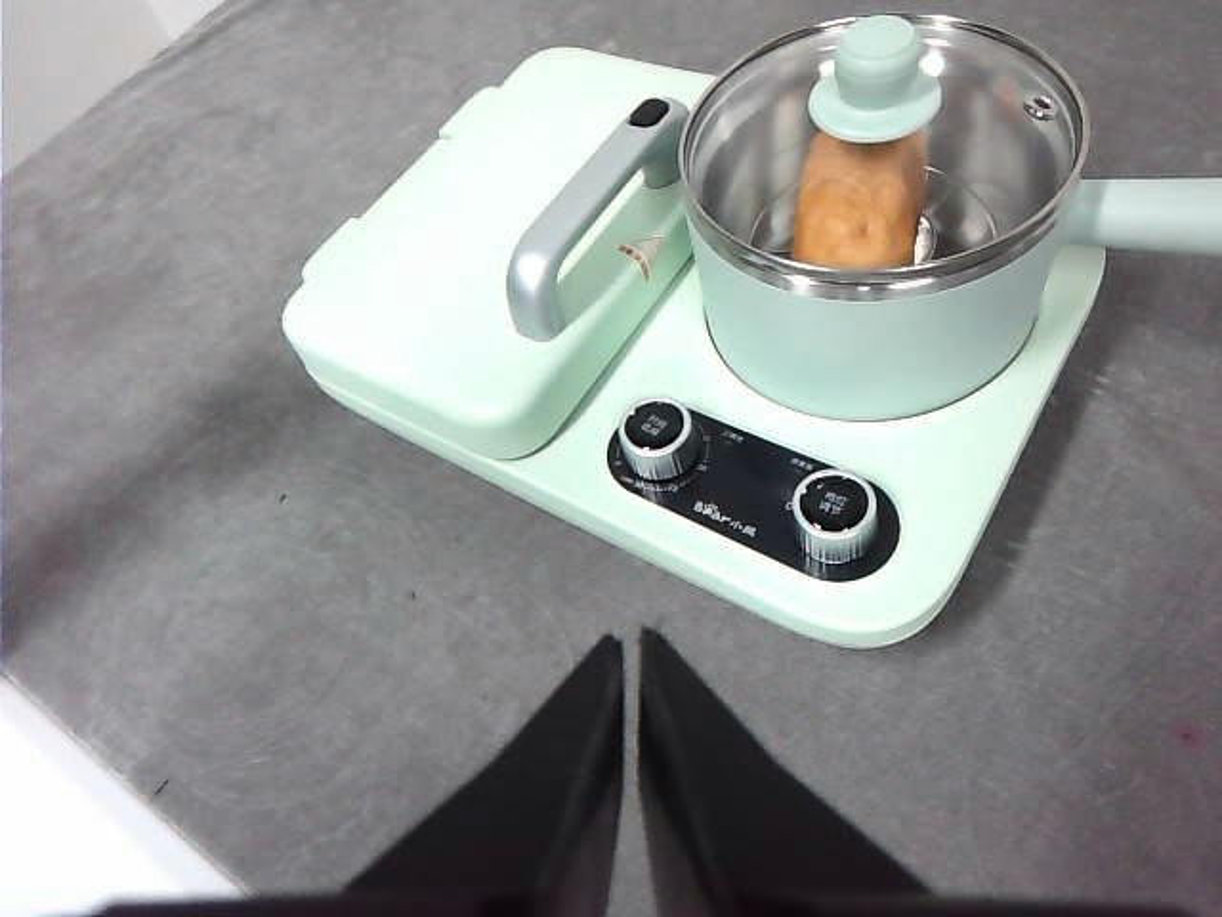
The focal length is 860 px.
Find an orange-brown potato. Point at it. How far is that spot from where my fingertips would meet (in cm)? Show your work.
Where the fingertips would meet: at (633, 662), depth ≈ 12.3 cm
Orange-brown potato: at (863, 190), depth ≈ 34.2 cm
Forward = object depth − fingertip depth = 34.2 − 12.3 = 21.9 cm
Right of the fingertips ≈ 9.3 cm
Down from the fingertips ≈ -13.5 cm
Straight-line distance = √(forward² + right² + down²) = √(21.9² + 9.3² + (-13.5)²) = 27.4 cm
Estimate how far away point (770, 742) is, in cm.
37.0
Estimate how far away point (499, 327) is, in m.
0.41
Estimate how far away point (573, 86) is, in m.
0.50
